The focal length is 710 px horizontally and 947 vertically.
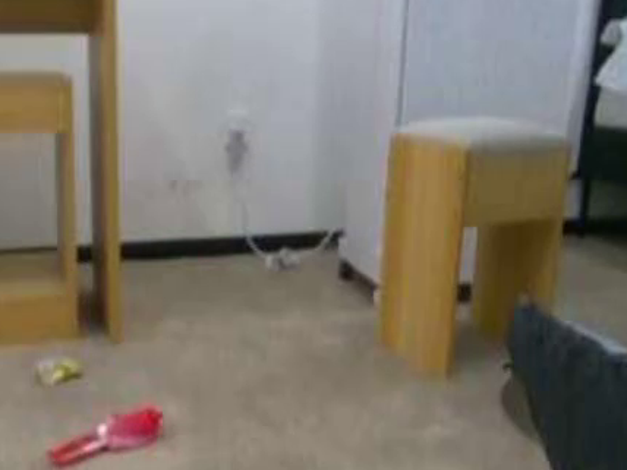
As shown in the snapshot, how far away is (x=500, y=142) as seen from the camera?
169.8cm

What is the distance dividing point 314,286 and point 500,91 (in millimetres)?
662

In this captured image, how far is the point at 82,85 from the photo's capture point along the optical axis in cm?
222.7

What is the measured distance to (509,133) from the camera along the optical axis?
173.6 centimetres

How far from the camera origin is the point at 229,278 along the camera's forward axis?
2.235m

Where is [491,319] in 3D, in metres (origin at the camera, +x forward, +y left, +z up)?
(1.932, -0.444, -0.172)

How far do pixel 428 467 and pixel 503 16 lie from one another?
1109 mm

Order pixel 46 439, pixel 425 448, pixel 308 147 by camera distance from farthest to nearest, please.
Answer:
pixel 308 147, pixel 425 448, pixel 46 439

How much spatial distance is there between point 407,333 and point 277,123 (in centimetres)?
93.7

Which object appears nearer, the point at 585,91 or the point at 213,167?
the point at 213,167

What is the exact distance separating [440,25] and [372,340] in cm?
66.0

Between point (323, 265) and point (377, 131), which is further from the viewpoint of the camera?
point (323, 265)

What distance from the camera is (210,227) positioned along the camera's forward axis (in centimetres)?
244.8

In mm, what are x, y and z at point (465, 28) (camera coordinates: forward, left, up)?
(2052, -387, 407)

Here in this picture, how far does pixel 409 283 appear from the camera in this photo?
1.760 metres

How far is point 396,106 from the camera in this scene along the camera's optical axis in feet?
6.618

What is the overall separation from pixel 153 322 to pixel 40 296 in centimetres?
32.0

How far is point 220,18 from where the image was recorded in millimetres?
2375

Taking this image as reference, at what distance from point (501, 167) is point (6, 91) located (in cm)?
113.7

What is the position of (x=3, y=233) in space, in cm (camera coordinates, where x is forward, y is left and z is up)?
(213.9, 100.2, 1.0)

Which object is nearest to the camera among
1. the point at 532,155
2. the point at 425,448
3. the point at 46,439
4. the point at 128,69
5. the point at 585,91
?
the point at 46,439

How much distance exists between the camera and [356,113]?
2.204 m
